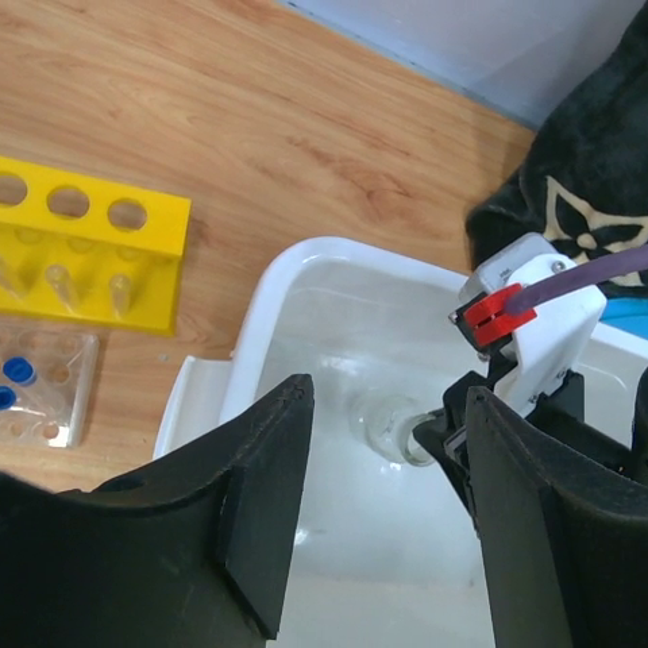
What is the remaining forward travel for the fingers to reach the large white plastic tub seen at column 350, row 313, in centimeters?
16.6 cm
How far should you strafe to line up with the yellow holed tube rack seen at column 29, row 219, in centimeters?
Left by 20.9 cm
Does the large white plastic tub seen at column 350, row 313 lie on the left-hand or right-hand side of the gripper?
Left
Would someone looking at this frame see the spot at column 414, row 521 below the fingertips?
Yes
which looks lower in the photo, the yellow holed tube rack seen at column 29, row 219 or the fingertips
The fingertips
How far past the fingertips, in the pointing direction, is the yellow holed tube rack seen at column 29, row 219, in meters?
0.152 m
